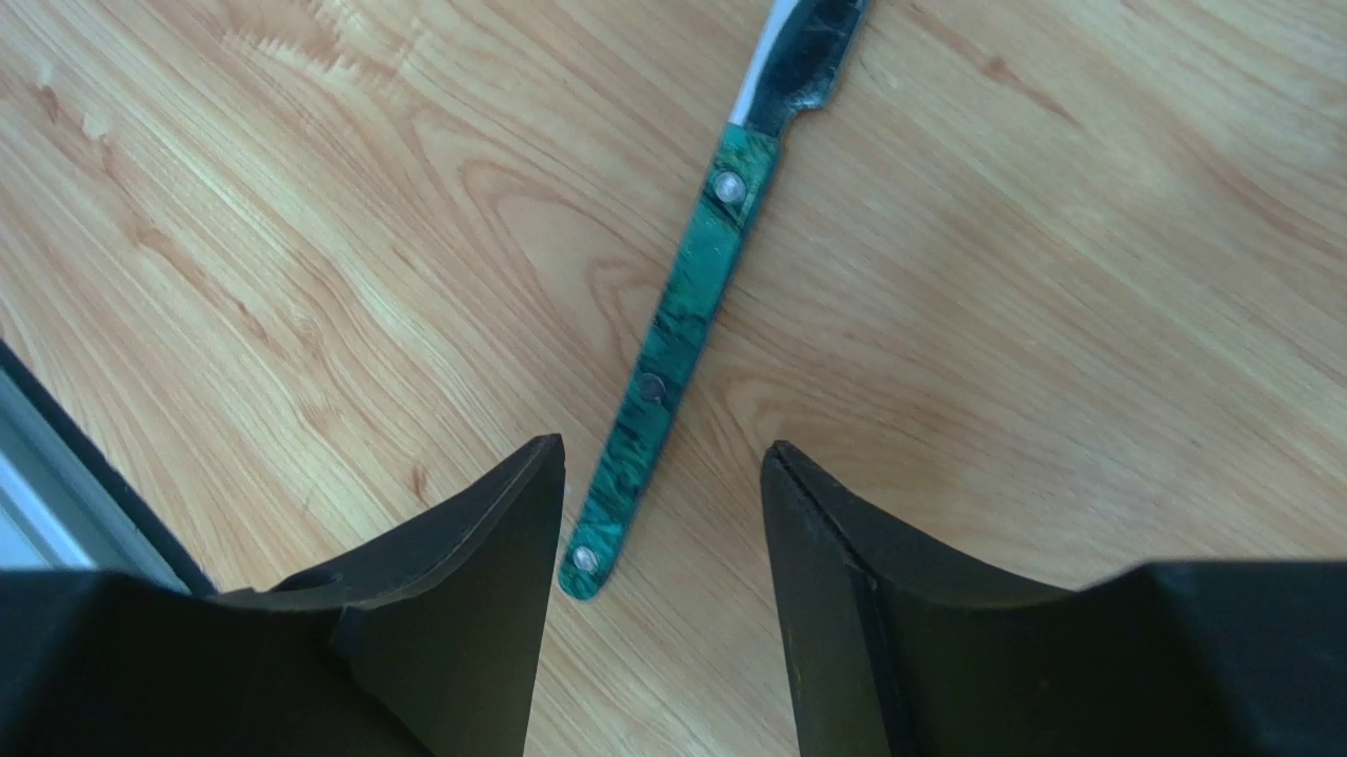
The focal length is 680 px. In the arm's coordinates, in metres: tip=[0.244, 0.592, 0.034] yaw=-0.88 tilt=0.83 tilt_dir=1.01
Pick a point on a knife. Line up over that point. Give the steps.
Knife: pixel (647, 411)
Going straight down, the gripper lands at: (675, 446)
Offset right in the image ≈ -0.005 m
Offset up in the image ≈ 0.008 m
Image right, in the arm's axes = (cos(yaw), sin(yaw)) = (cos(-0.88), sin(-0.88)) = (0.637, -0.771)
Image up, in the arm's axes = (-sin(yaw), cos(yaw)) = (0.771, 0.637)
Move = offset right × image right + offset up × image up = -0.005 × (0.637, -0.771) + 0.008 × (0.771, 0.637) = (0.003, 0.009) m
Goal = tip + move = (0.244, 0.592) + (0.003, 0.009) = (0.247, 0.601) m
Distance to move = √(0.003² + 0.009²) = 0.009 m
Lined up before the move (within 0.02 m)? 0.009 < 0.02, so yes
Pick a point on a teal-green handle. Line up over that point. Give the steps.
Teal-green handle: pixel (745, 154)
Going straight down, the gripper lands at: (675, 446)
Offset right in the image ≈ 0.018 m
Offset up in the image ≈ 0.063 m
Image right, in the arm's axes = (cos(yaw), sin(yaw)) = (cos(-0.88), sin(-0.88)) = (0.637, -0.771)
Image up, in the arm's axes = (-sin(yaw), cos(yaw)) = (0.771, 0.637)
Move = offset right × image right + offset up × image up = 0.018 × (0.637, -0.771) + 0.063 × (0.771, 0.637) = (0.060, 0.026) m
Goal = tip + move = (0.244, 0.592) + (0.060, 0.026) = (0.304, 0.618) m
Distance to move = √(0.060² + 0.026²) = 0.065 m
Lined up before the move (within 0.02 m)? 0.065 ≥ 0.02, so no
